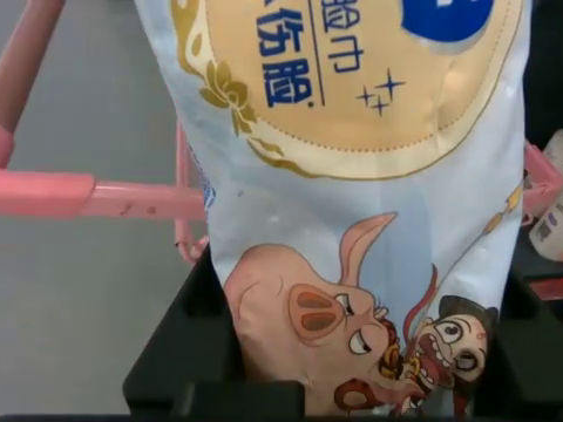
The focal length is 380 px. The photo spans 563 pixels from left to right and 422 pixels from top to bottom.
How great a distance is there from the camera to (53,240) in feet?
4.244

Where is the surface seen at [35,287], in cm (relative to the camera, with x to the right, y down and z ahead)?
(-72.0, 22.7, 119.6)

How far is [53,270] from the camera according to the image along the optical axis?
4.039 ft

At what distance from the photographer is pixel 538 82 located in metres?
0.654

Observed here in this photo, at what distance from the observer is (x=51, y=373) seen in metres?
1.050

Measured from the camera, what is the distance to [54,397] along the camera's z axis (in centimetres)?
101.4

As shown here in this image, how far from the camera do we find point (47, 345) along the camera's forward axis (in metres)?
1.097

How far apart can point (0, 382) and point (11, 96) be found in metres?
1.020

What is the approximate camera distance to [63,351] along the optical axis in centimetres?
108.6

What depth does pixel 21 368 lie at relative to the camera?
3.468 feet

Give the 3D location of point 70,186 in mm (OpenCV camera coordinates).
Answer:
(-138, -16, 268)

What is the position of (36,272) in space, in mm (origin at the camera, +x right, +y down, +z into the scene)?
(-732, 186, 1224)

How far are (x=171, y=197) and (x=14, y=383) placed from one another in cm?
105.5

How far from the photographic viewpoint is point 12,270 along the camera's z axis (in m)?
1.227
